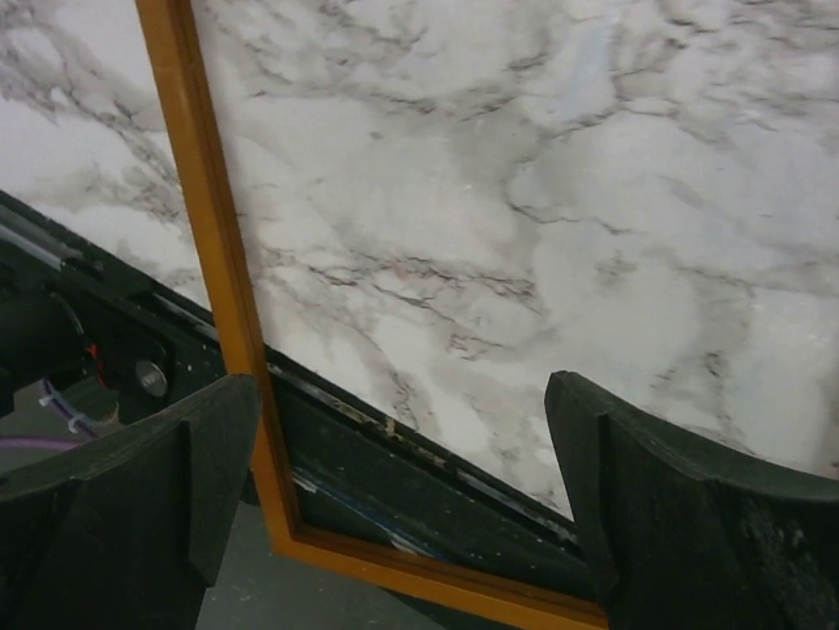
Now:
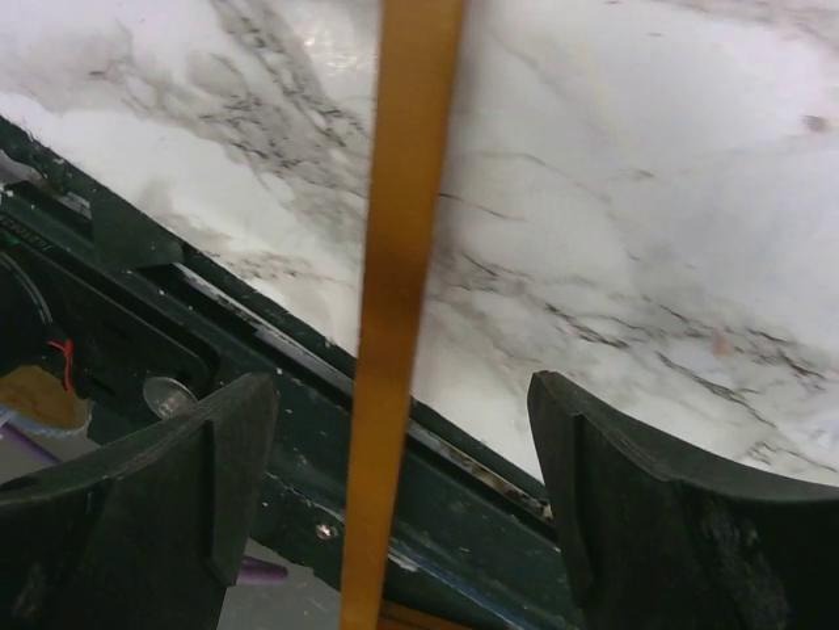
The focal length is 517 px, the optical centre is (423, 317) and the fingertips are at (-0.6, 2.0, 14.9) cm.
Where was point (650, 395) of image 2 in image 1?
[382, 315]
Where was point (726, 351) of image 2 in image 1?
[403, 274]
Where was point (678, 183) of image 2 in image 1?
[334, 181]
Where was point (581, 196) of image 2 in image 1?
[298, 199]
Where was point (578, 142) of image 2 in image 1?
[286, 171]
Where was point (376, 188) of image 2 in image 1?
[190, 215]
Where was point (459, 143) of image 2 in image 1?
[239, 185]
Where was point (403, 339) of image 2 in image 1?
[230, 301]
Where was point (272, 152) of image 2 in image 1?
[166, 211]
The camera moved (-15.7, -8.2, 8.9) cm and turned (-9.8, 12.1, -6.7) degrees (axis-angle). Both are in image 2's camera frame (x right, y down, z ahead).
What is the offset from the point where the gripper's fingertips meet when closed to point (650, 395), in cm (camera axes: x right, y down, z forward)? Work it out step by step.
Match in image 1: (382, 315)
Lens distortion: small
Without the rotation = (382, 315) rotated by (9.8, -12.1, 6.7) degrees = (273, 212)
Disparity in x = 273 − 650 = -377 px
Pixels from centre = 273 − 423 = -150 px
Depth = (focal length × move right − pixels from centre × move ahead) / disparity = (517 × (-15.7) − (-150) × 8.9) / (-377) = (-8116.9 − (-1335)) / (-377) = -6781.9 / (-377) = 18.0 cm
Right of the camera = (x − centre x) × depth / focal length = (650 − 423) × 18.0 / 517 = 7.9 cm
Down from the camera = (y − centre y) × depth / focal length = (395 − 317) × 18.0 / 517 = 2.7 cm
From the fingertips = (right, down, depth) − fingertips = (7.9, 2.7, 18.0) − (-0.6, 2.0, 14.9) = (8.5, 0.7, 3.1) cm
Between the fingers? no
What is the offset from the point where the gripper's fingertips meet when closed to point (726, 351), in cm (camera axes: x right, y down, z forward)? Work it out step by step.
Match in image 1: (403, 274)
Lens distortion: small
Without the rotation = (403, 274) rotated by (9.8, -12.1, 6.7) degrees = (300, 171)
Disparity in x = 300 − 726 = -426 px
Pixels from centre = 300 − 423 = -123 px
Depth = (focal length × move right − pixels from centre × move ahead) / disparity = (517 × (-15.7) − (-123) × 8.9) / (-426) = (-8116.9 − (-1094.7)) / (-426) = -7022.2 / (-426) = 16.5 cm
Right of the camera = (x − centre x) × depth / focal length = (726 − 423) × 16.5 / 517 = 9.7 cm
Down from the camera = (y − centre y) × depth / focal length = (351 − 317) × 16.5 / 517 = 1.1 cm
From the fingertips = (right, down, depth) − fingertips = (9.7, 1.1, 16.5) − (-0.6, 2.0, 14.9) = (10.3, -0.9, 1.6) cm
Between the fingers? no
